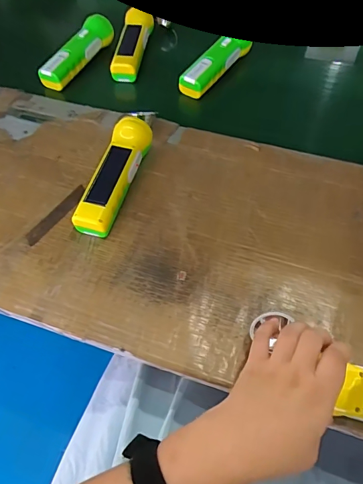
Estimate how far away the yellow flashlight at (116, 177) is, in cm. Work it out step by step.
Endpoints: (141, 118), (85, 234)
Actual span ≈ 16.2 cm
Span in pixels = √((141 - 85)² + (234 - 118)²) = 129 px
Focal length ≈ 380 px
Distance from the camera = focal length · actual span / span in pixels = 380 · 16.2 / 129 = 47.7 cm
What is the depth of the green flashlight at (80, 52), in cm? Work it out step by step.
Endpoints: (108, 19), (44, 87)
Actual span ≈ 15.7 cm
Span in pixels = √((108 - 44)² + (87 - 19)²) = 93 px
Distance from the camera = focal length · actual span / span in pixels = 380 · 15.7 / 93 = 64.2 cm
